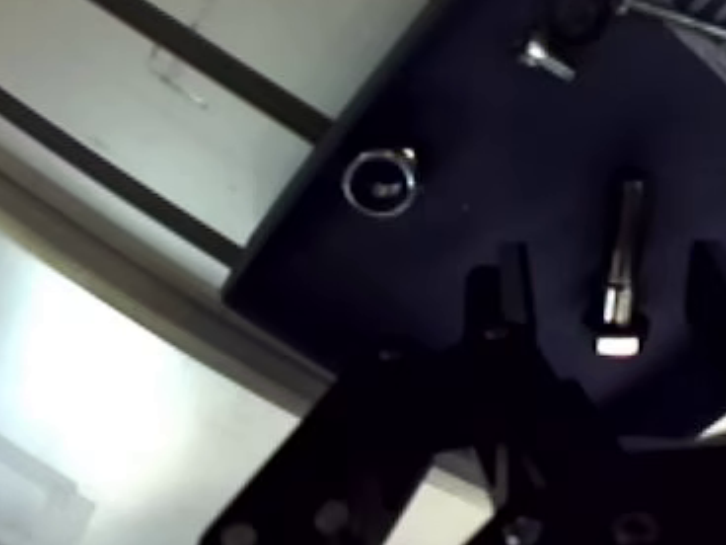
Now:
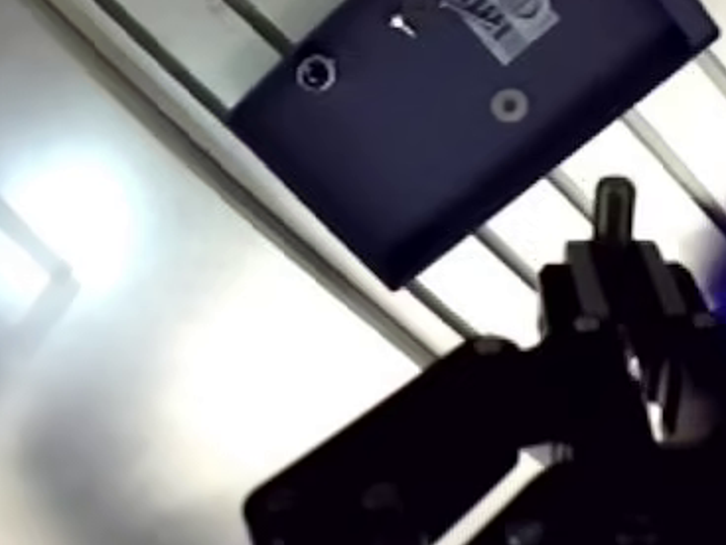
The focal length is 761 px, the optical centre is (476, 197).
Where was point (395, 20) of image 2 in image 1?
[530, 50]
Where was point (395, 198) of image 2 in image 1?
[566, 358]
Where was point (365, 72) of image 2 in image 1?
[479, 154]
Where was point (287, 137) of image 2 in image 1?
[351, 288]
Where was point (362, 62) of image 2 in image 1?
[471, 139]
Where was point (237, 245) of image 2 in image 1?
hidden
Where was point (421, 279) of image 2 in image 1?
hidden
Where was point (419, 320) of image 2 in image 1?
hidden
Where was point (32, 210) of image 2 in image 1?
out of view
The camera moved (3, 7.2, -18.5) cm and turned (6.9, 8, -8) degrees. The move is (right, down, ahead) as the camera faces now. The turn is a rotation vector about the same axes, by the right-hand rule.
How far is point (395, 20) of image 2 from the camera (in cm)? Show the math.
In image 1: (530, 50)
Lens distortion: small
Without the rotation = (530, 50) rotated by (-6.9, -8, 8) degrees = (437, 145)
Parallax in y = 145 - 20 = 125 px
Pixels from centre = 145 - 197 = -52 px
Depth = (focal length * move down - pixels from centre * move ahead) / parallax = (761 * 7.2 - (-52) * (-18.5)) / 125 = (5479.2 - 962) / 125 = 4517.2 / 125 = 36.1 cm
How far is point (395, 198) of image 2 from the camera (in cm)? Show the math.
In image 1: (566, 358)
Lens distortion: small
Without the rotation = (566, 358) rotated by (-6.9, -8, 8) degrees = (430, 460)
Parallax in y = 460 - 198 = 262 px
Pixels from centre = 460 - 197 = 263 px
Depth = (focal length * move down - pixels from centre * move ahead) / parallax = (761 * 7.2 - 263 * (-18.5)) / 262 = (5479.2 - (-4865.5)) / 262 = 10344.7 / 262 = 39.5 cm
